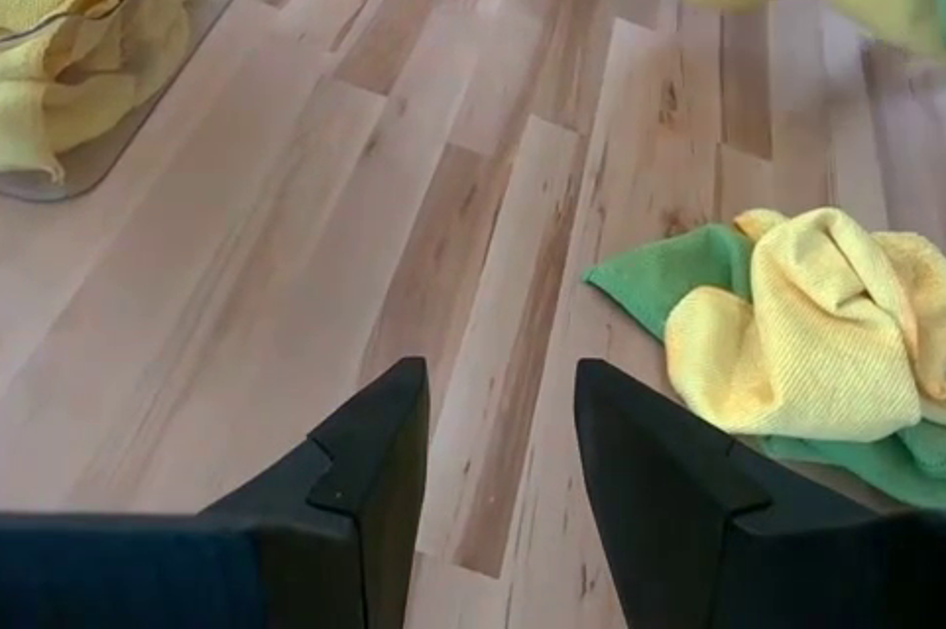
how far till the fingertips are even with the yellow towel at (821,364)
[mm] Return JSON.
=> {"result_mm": 166}
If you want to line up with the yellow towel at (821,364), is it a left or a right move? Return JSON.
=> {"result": "right"}
